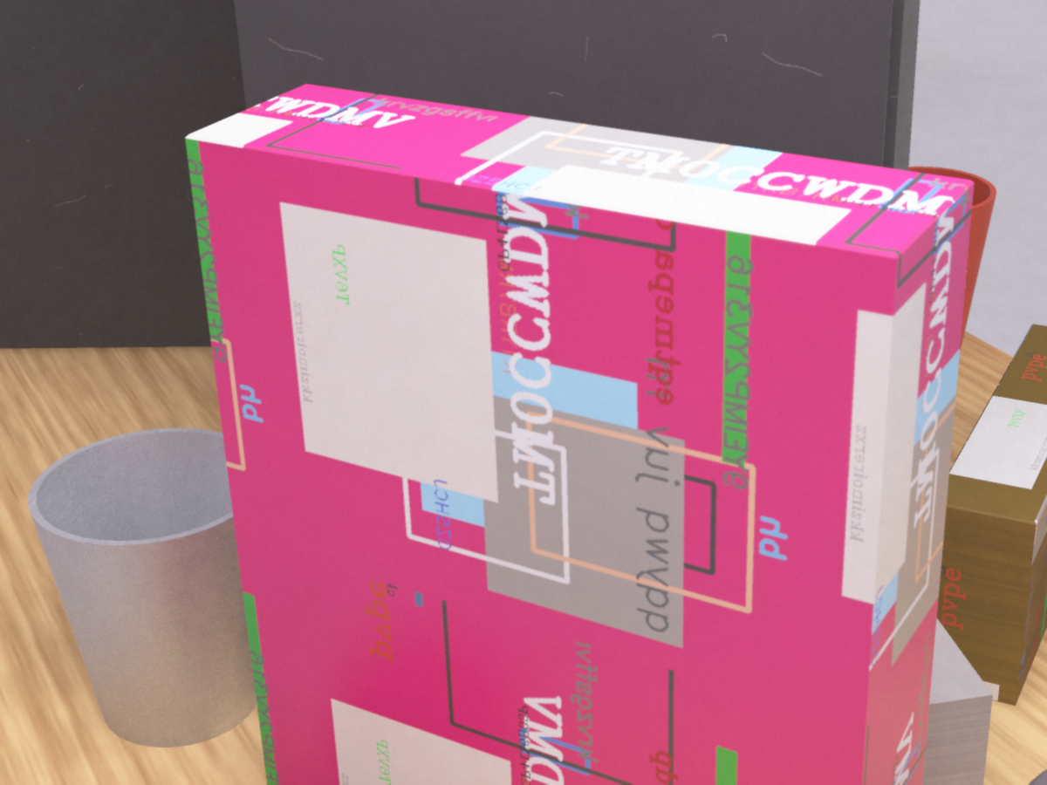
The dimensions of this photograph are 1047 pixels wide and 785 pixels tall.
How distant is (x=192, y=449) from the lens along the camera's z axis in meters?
0.688

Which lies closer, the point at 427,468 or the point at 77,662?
the point at 427,468

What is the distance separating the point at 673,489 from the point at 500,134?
0.361 feet

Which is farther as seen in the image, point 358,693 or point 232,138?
point 358,693

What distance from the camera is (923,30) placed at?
4010 mm

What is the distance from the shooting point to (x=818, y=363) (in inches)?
16.04

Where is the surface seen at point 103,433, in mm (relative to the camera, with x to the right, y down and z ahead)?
(-221, 21, 906)

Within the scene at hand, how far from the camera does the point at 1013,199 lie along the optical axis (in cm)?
299.0

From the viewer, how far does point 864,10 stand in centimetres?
53.7

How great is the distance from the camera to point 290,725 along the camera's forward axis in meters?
0.566

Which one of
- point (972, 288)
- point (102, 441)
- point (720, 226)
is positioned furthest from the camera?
point (972, 288)

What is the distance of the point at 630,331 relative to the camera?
0.432 meters

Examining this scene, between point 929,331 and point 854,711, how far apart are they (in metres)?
0.100

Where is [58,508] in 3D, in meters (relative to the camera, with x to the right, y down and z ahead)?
(-0.179, 0.045, 0.664)

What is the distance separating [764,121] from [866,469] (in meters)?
0.182

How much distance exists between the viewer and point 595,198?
1.396 feet

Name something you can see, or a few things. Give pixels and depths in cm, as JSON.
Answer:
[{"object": "box", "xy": [1001, 529], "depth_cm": 64.1}]

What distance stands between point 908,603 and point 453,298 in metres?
0.145
